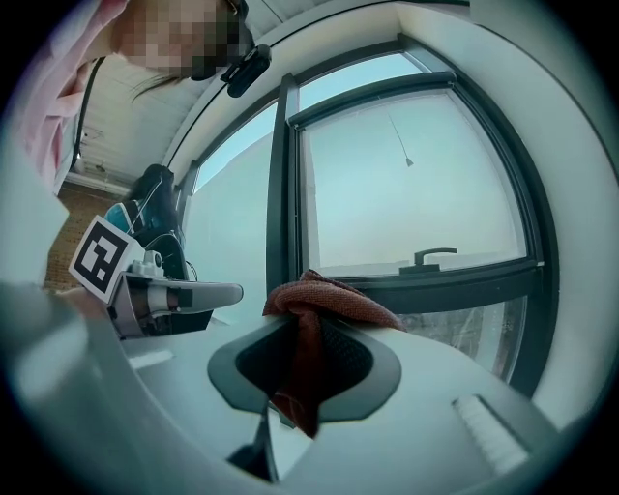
Prompt: Checking: how far is the cloth at column 314, row 307 from the spot at pixel column 304, row 346? Answer in inches.
Response: 1.3 inches

Prompt: In three-dimensional space, how far apart are the spot at pixel column 404, row 221 and the spot at pixel column 247, row 190? Answer in inches.
Response: 33.5 inches

Prompt: Which has more distance from the camera: the spot at pixel column 247, row 190 or the spot at pixel column 196, row 302?
Response: the spot at pixel column 247, row 190

